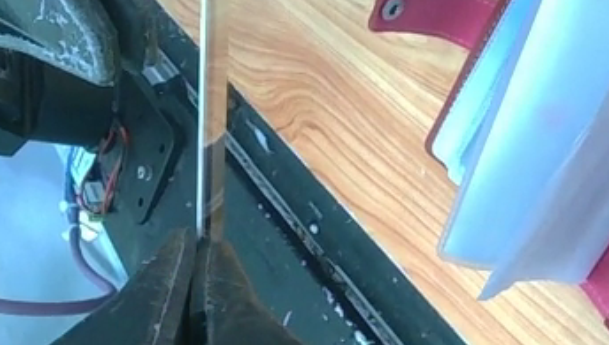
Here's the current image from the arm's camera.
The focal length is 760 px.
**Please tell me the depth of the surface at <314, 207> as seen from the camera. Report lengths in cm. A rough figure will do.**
37 centimeters

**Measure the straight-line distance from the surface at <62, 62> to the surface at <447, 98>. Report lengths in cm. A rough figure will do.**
17 centimeters

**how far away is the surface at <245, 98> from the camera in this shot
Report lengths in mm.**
413 millimeters

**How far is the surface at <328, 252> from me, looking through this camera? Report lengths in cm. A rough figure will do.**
36 centimeters

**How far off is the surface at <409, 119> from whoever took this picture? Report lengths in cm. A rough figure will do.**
32 centimeters

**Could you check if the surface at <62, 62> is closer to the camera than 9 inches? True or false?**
true

